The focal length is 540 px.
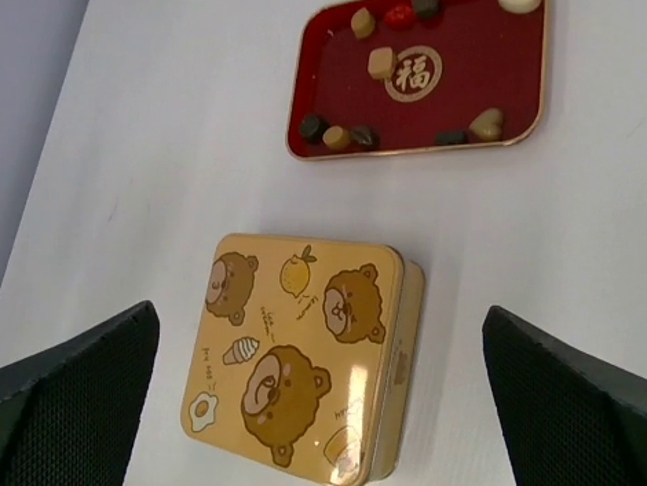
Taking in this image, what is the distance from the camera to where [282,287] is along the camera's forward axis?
441 millimetres

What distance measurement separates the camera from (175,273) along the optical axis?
1.927 feet

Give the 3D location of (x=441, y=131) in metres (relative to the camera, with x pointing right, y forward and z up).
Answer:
(0.100, 0.458, 0.094)

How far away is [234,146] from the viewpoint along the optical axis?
588 mm

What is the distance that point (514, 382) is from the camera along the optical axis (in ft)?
0.411

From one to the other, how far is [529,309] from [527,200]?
85 mm

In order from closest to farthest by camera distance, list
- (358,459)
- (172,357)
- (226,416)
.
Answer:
(358,459) < (226,416) < (172,357)

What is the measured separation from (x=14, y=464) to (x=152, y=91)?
666 mm

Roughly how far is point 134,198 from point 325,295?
0.340 metres

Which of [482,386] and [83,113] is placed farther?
[83,113]

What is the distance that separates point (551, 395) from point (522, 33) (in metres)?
0.420

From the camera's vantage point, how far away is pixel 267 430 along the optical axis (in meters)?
0.415

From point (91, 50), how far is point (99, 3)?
7.9 centimetres

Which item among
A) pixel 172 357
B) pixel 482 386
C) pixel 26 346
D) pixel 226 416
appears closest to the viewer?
pixel 482 386

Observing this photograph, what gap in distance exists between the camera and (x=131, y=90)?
71.0 centimetres

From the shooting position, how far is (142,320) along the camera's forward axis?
0.138 m

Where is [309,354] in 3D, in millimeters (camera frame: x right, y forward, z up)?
(-11, 413, -86)

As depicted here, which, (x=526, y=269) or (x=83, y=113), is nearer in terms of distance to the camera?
(x=526, y=269)

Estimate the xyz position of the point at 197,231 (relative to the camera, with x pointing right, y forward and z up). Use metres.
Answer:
(-0.136, 0.585, 0.012)

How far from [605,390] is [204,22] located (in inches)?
26.71

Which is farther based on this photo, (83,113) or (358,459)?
(83,113)

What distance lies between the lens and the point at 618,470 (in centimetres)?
8.0

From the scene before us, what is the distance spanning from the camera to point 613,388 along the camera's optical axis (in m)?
0.089
